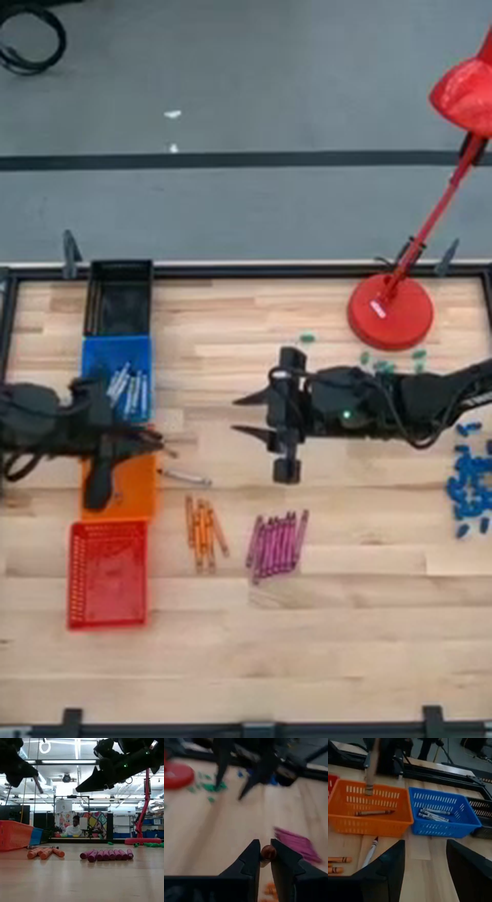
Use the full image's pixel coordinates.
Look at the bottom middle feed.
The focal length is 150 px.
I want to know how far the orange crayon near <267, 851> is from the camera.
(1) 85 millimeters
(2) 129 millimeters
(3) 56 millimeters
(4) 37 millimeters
1
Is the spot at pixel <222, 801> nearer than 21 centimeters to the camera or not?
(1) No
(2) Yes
1
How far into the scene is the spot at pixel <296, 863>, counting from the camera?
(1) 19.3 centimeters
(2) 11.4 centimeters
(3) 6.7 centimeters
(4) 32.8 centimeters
3
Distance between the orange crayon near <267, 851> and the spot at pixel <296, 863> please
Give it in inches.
0.8 inches
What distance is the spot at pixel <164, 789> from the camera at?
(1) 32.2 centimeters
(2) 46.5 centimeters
2
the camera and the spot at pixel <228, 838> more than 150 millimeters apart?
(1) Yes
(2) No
1
